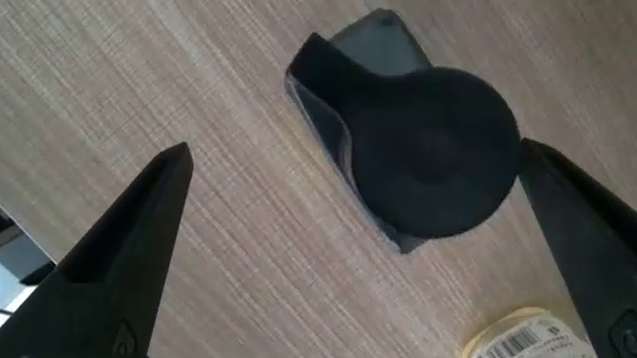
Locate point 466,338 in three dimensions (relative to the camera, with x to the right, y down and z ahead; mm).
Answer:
(82, 89, 225)

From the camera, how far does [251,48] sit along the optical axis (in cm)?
19.2

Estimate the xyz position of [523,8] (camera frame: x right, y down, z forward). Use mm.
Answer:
(99, -83, 195)

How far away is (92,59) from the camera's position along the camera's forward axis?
0.188 metres

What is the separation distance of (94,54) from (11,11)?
1.56 inches

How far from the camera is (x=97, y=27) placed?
186 mm

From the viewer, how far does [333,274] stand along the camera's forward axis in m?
0.214

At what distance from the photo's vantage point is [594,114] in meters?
0.206

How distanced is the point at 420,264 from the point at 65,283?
6.81 inches

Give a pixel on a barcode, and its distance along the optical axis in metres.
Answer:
(511, 351), 0.205 metres

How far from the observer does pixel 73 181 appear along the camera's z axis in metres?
0.197

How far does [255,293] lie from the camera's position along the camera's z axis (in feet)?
0.698

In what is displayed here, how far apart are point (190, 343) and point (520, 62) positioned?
221 millimetres

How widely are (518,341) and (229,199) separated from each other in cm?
16.5

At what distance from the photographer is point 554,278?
0.222m
